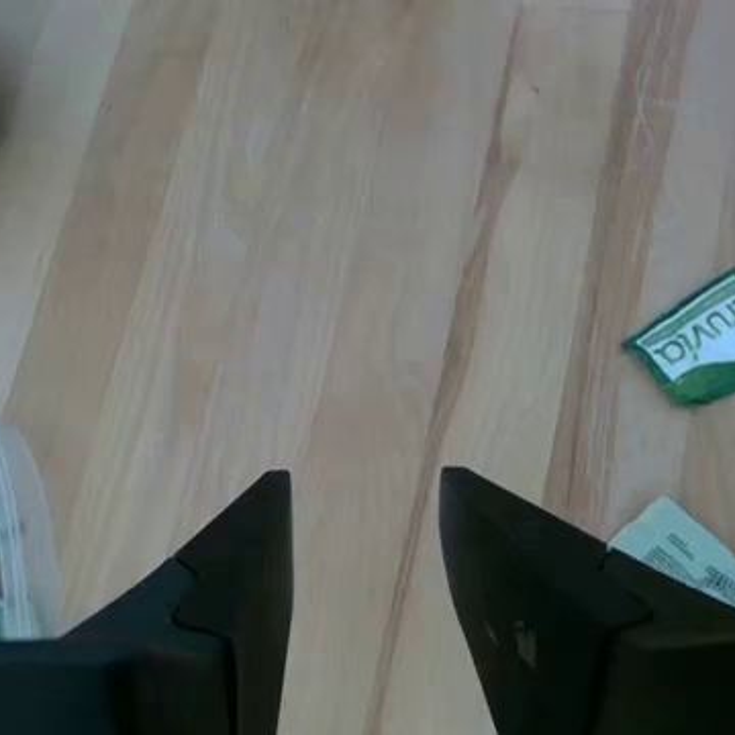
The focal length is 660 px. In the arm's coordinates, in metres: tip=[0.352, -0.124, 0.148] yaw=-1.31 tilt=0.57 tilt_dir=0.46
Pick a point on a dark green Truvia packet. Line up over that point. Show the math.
Dark green Truvia packet: pixel (713, 335)
Where the gripper would land: (377, 505)
Offset right in the image ≈ 0.129 m
Offset up in the image ≈ 0.061 m
Image right, in the arm's axes = (cos(yaw), sin(yaw)) = (cos(-1.31), sin(-1.31)) = (0.258, -0.966)
Image up, in the arm's axes = (-sin(yaw), cos(yaw)) = (0.966, 0.258)
Move = offset right × image right + offset up × image up = 0.129 × (0.258, -0.966) + 0.061 × (0.966, 0.258) = (0.092, -0.109) m
Goal = tip + move = (0.352, -0.124) + (0.092, -0.109) = (0.444, -0.233) m
Distance to move = √(0.092² + (-0.109)²) = 0.143 m
Lined up before moving (within 0.02 m)? 0.143 ≥ 0.02, so no
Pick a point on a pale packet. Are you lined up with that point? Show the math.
Pale packet: pixel (687, 552)
Where the gripper would land: (377, 505)
Offset right in the image ≈ 0.110 m
Offset up in the image ≈ -0.018 m
Image right, in the arm's axes = (cos(yaw), sin(yaw)) = (cos(-1.31), sin(-1.31)) = (0.258, -0.966)
Image up, in the arm's axes = (-sin(yaw), cos(yaw)) = (0.966, 0.258)
Move = offset right × image right + offset up × image up = 0.110 × (0.258, -0.966) + (-0.018) × (0.966, 0.258) = (0.011, -0.111) m
Goal = tip + move = (0.352, -0.124) + (0.011, -0.111) = (0.363, -0.235) m
Distance to move = √(0.011² + (-0.111)²) = 0.112 m
Lined up (within 0.02 m)? 0.112 ≥ 0.02, so no
